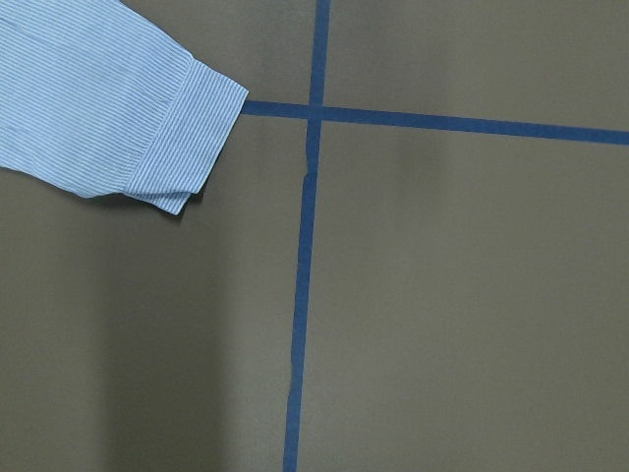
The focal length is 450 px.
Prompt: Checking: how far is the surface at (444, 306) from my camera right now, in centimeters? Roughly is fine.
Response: 34 cm

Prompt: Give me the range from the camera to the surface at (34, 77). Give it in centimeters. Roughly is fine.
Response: 32 cm

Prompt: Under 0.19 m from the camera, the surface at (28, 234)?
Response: no

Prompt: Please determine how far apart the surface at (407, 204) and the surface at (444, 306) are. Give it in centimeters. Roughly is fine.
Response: 8 cm

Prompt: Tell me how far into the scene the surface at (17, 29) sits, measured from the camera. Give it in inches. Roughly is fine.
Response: 12 in

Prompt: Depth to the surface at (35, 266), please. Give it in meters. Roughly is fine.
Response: 0.32 m

